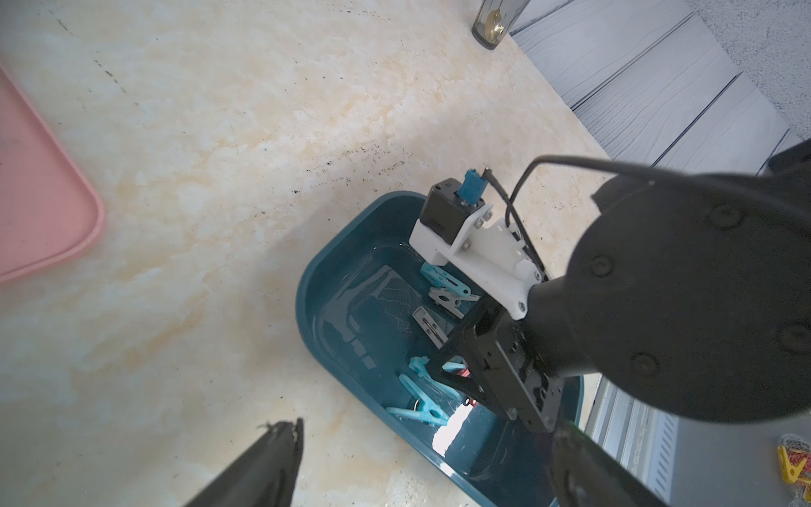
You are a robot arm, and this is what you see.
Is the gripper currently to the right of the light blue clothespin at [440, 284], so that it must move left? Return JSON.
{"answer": false}
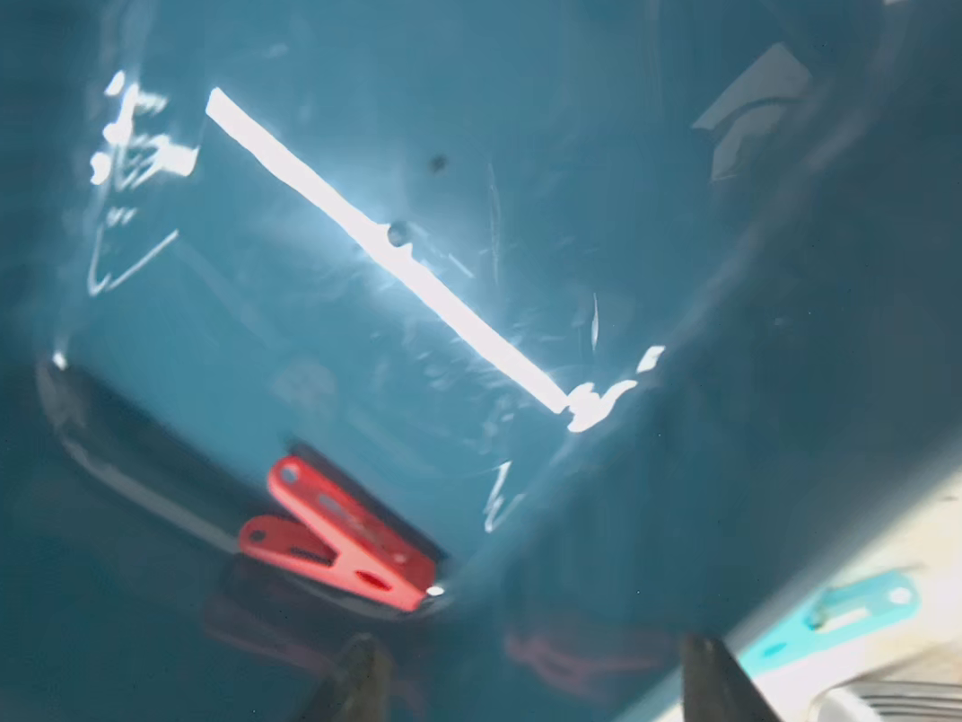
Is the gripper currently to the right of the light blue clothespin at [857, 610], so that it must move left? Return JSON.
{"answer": false}
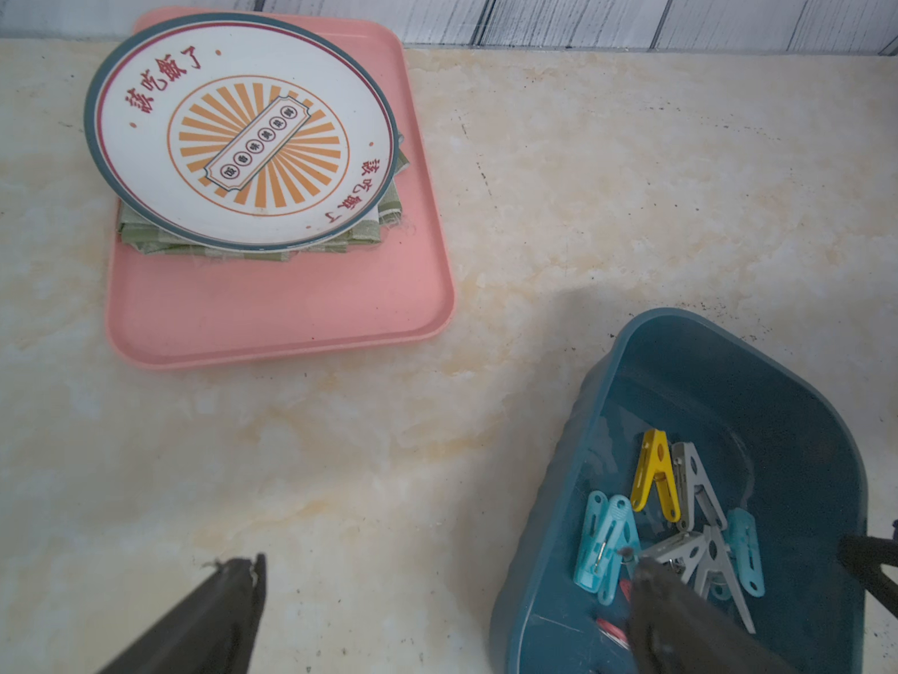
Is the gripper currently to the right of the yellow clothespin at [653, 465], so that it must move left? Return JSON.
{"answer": false}
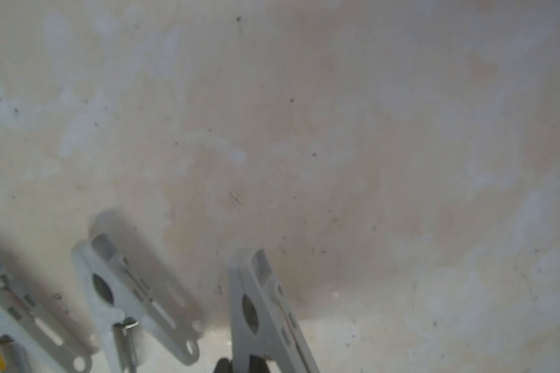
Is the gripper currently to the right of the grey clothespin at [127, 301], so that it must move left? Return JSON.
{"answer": true}
